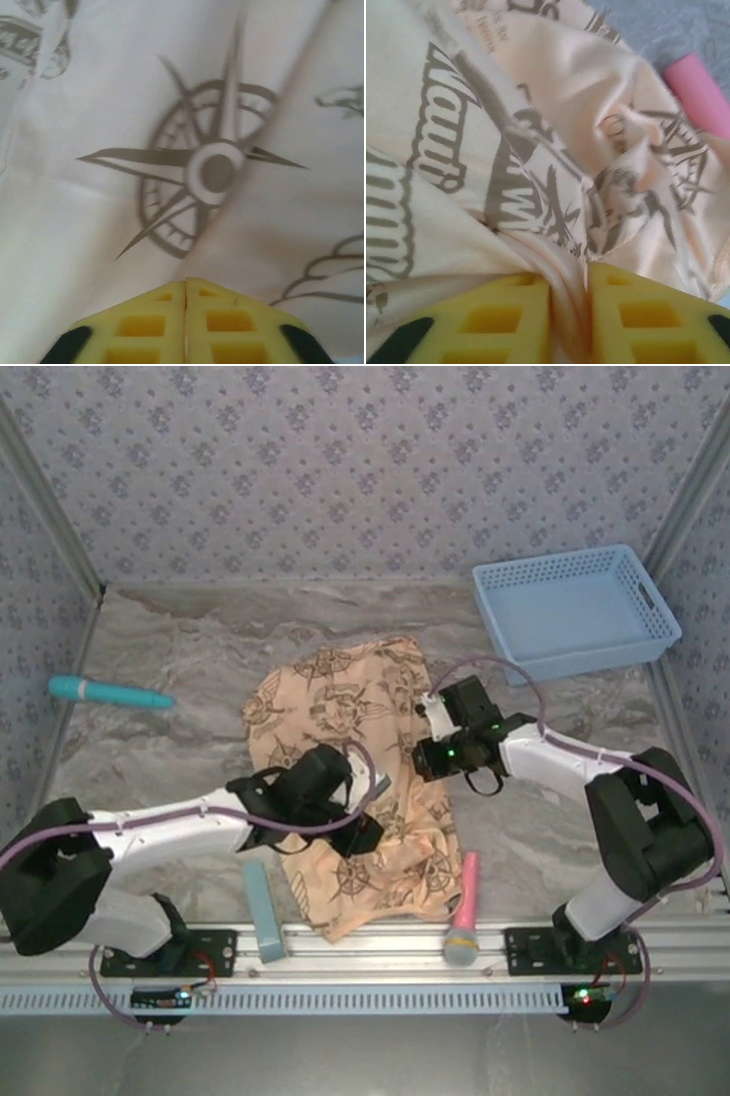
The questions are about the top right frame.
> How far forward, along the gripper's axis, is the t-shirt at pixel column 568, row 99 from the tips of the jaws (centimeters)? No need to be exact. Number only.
7
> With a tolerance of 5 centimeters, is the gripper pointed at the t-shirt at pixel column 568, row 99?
yes
